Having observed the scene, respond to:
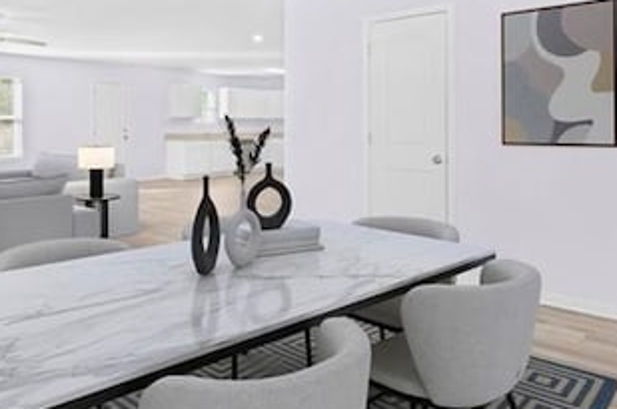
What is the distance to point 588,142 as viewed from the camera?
3.91 metres

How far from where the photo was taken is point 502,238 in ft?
14.2

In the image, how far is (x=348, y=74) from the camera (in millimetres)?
4890

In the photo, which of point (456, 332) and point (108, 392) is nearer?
point (108, 392)

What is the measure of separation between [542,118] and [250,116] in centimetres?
994

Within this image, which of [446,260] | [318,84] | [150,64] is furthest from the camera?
[150,64]

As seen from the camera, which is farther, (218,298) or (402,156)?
(402,156)

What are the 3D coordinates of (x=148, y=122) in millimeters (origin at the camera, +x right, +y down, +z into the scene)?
(-3265, -1663, 10794)

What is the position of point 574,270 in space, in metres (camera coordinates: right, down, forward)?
(1.64, 0.38, 4.08)

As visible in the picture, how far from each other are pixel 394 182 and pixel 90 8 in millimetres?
3463

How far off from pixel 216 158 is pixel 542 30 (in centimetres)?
851

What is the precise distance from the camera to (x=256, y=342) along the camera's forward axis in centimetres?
140

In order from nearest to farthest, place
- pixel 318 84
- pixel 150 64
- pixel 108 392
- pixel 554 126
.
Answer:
pixel 108 392, pixel 554 126, pixel 318 84, pixel 150 64

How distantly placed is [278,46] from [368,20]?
388cm

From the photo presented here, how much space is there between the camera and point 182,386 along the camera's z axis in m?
1.03

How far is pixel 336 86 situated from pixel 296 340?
2.48 metres

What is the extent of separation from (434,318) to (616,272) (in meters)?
2.67

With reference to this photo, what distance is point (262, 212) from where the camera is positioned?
2333 mm

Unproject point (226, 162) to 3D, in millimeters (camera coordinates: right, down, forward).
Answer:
(-1835, -939, 12008)

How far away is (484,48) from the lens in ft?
13.8

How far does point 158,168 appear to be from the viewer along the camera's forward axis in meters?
11.2

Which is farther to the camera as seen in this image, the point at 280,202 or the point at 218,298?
the point at 280,202

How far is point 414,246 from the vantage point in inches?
94.6
